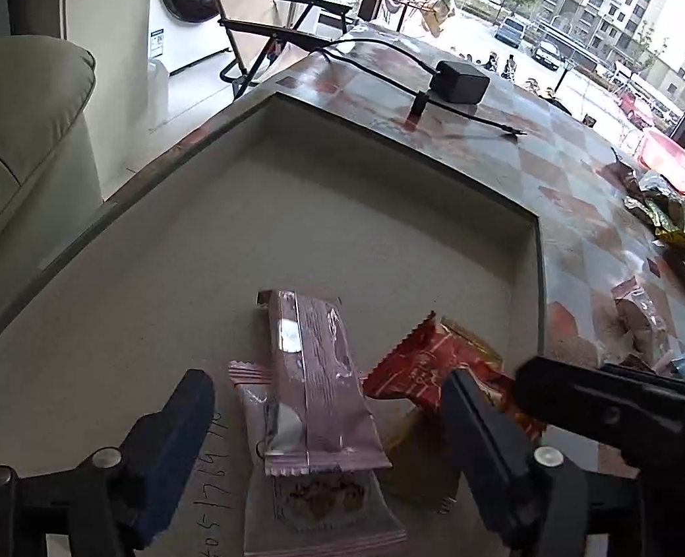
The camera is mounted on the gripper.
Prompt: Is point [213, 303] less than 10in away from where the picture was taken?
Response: yes

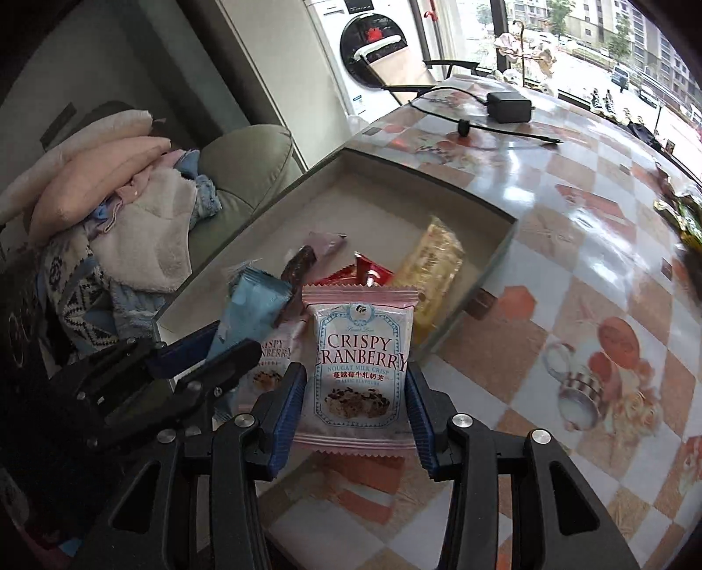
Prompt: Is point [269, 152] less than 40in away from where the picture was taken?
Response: yes

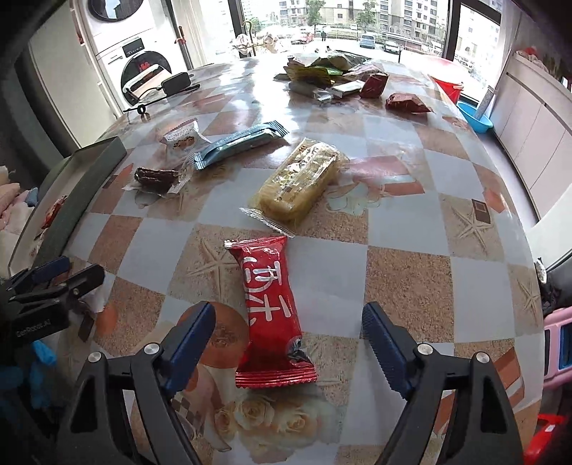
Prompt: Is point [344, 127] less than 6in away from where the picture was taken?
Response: no

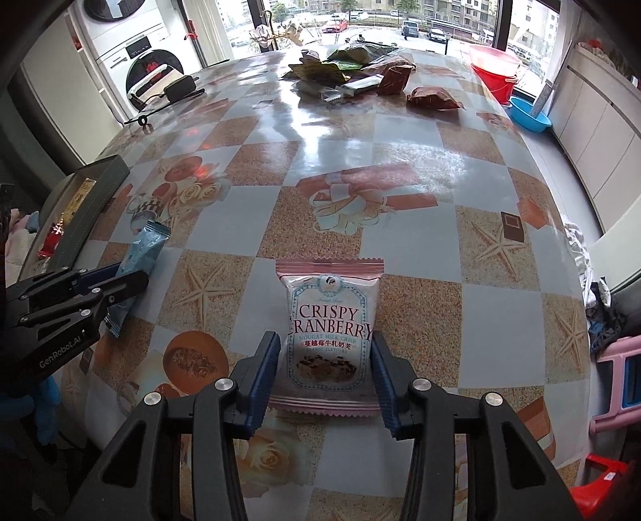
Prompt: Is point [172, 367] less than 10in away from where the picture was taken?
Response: yes

